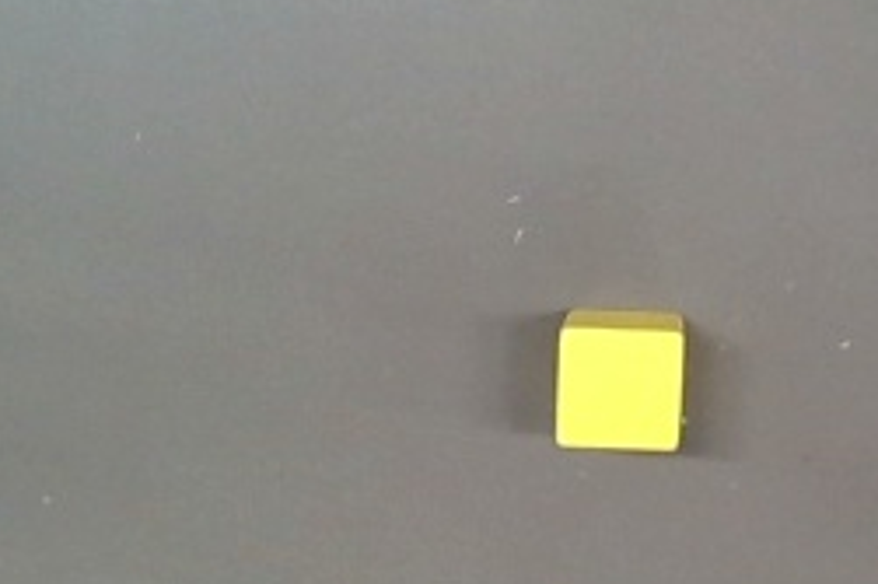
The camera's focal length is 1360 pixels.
The depth at the yellow block @ (617, 354) is 537 mm.
The physical width of the yellow block @ (617, 354) comes out to 50 mm.
